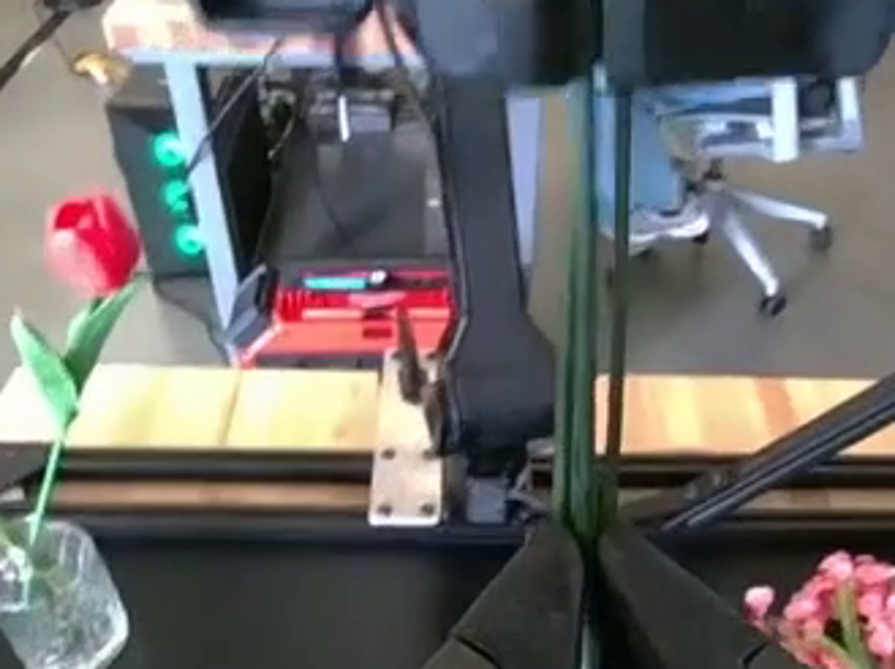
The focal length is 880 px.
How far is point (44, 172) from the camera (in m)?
2.73
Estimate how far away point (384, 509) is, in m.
0.63
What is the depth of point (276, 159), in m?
2.35
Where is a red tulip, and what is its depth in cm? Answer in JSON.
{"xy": [96, 240], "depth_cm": 35.6}
